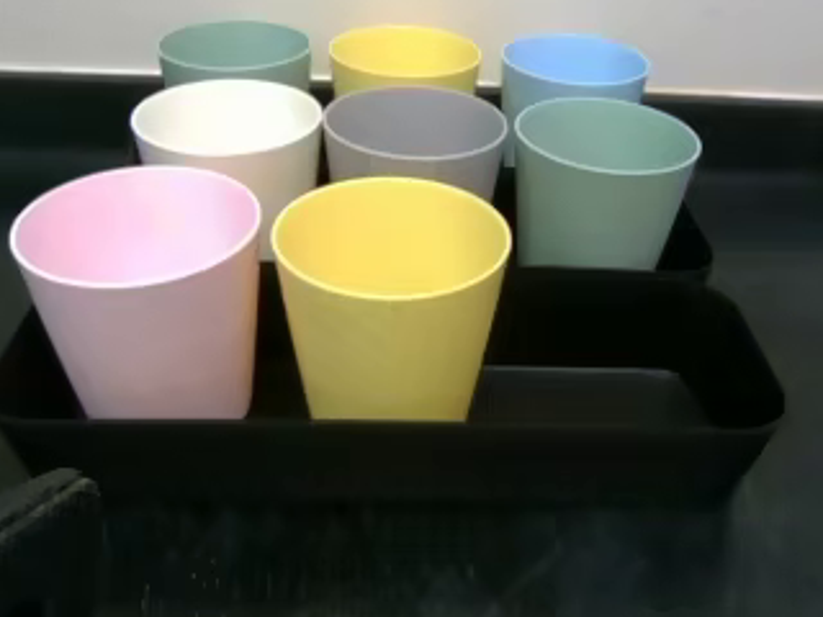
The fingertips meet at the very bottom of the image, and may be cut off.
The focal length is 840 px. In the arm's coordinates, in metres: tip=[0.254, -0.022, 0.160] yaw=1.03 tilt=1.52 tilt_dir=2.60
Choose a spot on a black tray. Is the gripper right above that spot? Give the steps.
Black tray: pixel (384, 435)
Going straight down, the gripper lands: below the picture
Offset right in the picture ~ -0.025 m
Offset up in the picture ~ 0.135 m
Picture right, in the arm's axes = (cos(yaw), sin(yaw)) = (cos(1.03), sin(1.03)) = (0.515, 0.857)
Picture up, in the arm's axes = (-sin(yaw), cos(yaw)) = (-0.857, 0.515)
Move = offset right * picture right + offset up * picture up = -0.025 * (0.515, 0.857) + 0.135 * (-0.857, 0.515) = (-0.129, 0.048) m
Target = tip + move = (0.254, -0.022) + (-0.129, 0.048) = (0.125, 0.026) m
Distance to move = sqrt((-0.129)**2 + 0.048**2) = 0.138 m
Lined up (within 0.02 m)? 0.138 >= 0.02, so no
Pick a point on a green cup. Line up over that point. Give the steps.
Green cup: pixel (608, 178)
Going straight down, the gripper lands: below the picture
Offset right in the picture ~ 0.047 m
Offset up in the picture ~ 0.240 m
Picture right, in the arm's axes = (cos(yaw), sin(yaw)) = (cos(1.03), sin(1.03)) = (0.515, 0.857)
Picture up, in the arm's axes = (-sin(yaw), cos(yaw)) = (-0.857, 0.515)
Move = offset right * picture right + offset up * picture up = 0.047 * (0.515, 0.857) + 0.240 * (-0.857, 0.515) = (-0.181, 0.164) m
Target = tip + move = (0.254, -0.022) + (-0.181, 0.164) = (0.073, 0.142) m
Distance to move = sqrt((-0.181)**2 + 0.164**2) = 0.244 m
Lined up to begin with (within 0.02 m)? 0.244 >= 0.02, so no
